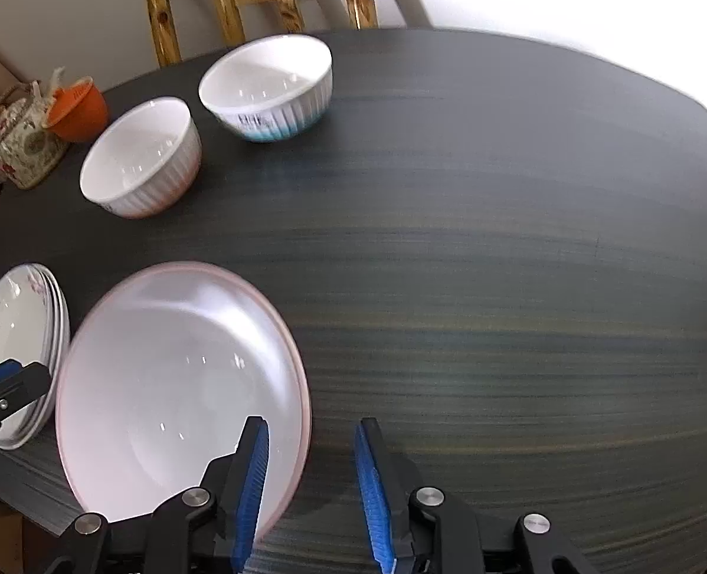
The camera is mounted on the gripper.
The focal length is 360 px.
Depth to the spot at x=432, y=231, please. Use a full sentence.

From the lens, the spot at x=432, y=231 is about 256 mm away.

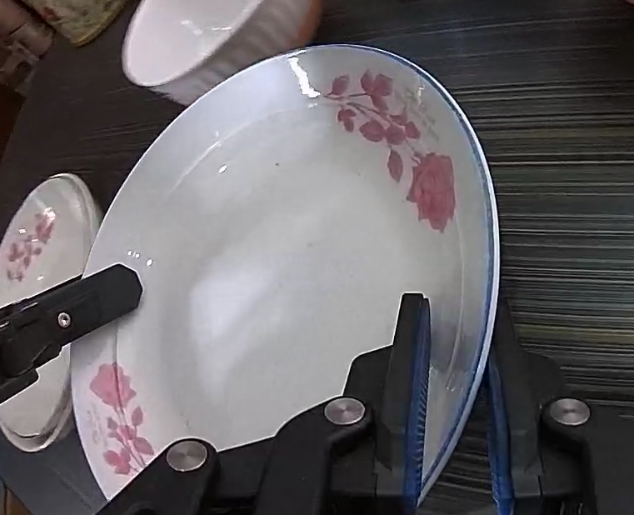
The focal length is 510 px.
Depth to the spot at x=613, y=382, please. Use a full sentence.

From the lens, the spot at x=613, y=382 is about 144 mm away.

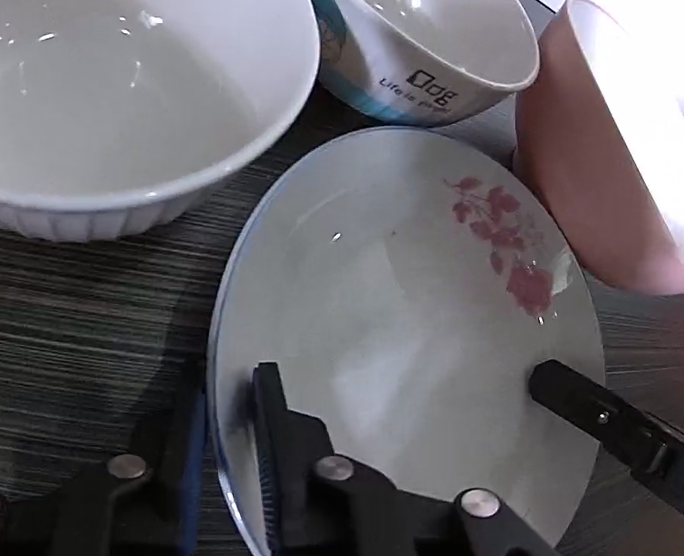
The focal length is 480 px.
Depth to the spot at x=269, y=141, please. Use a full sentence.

From the lens, the spot at x=269, y=141 is about 92 mm away.

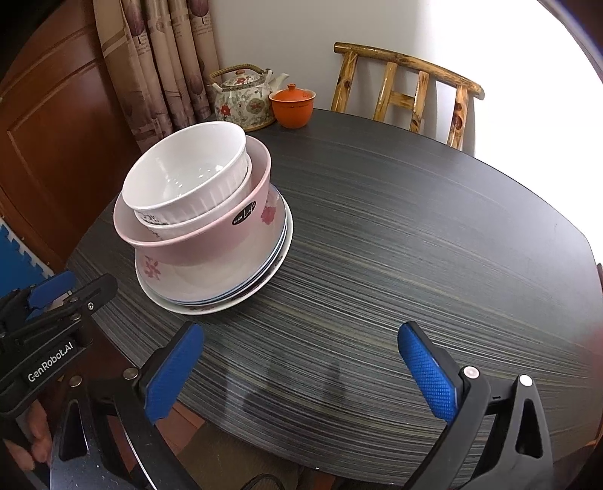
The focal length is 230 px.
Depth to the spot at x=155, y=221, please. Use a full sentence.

From the lens, the spot at x=155, y=221 is about 147 mm away.

